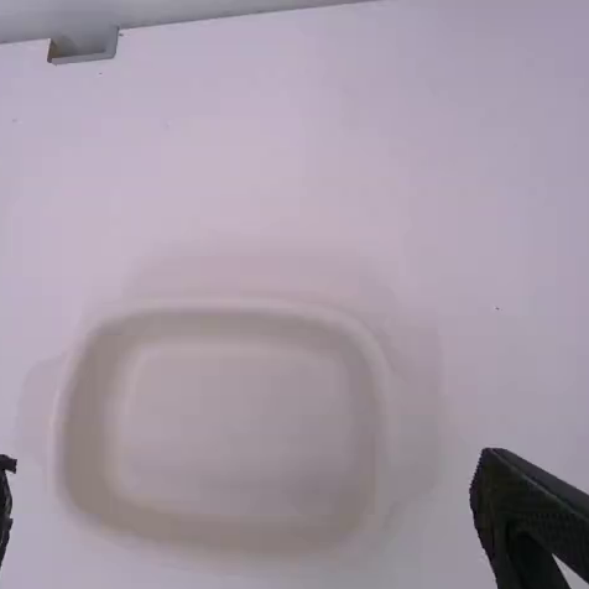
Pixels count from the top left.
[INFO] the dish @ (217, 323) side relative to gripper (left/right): Left.
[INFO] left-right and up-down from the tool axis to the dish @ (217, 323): 17 mm to the left; 73 mm down.
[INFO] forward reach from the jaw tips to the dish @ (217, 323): 198 mm.
